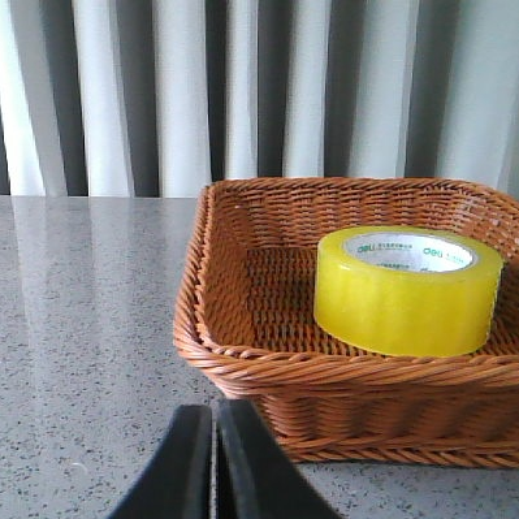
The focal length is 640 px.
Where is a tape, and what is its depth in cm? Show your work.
Pixel: (401, 289)
Endpoints: (315, 284), (494, 298)
Apparent size = √((494 − 315)² + (298 − 284)²) = 180 px
Real size ≈ 10.4 cm
Distance = focal length × real size ÷ apparent size = 640 × 10.4 ÷ 180 = 37.0 cm
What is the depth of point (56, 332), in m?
0.434
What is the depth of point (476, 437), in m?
0.288
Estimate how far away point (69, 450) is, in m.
0.313
